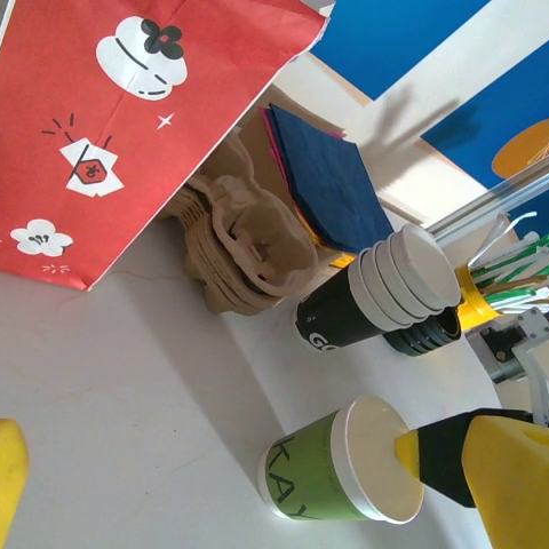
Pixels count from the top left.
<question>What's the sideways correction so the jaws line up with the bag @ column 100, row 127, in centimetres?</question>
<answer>7.1 to the left</answer>
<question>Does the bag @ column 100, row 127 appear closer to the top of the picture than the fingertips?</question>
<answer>yes</answer>
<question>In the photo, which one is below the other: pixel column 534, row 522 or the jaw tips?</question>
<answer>pixel column 534, row 522</answer>
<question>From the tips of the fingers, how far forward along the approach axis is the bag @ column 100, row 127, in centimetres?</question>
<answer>16.6</answer>
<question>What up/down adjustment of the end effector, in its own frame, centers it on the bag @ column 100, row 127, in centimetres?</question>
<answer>4.1 up</answer>
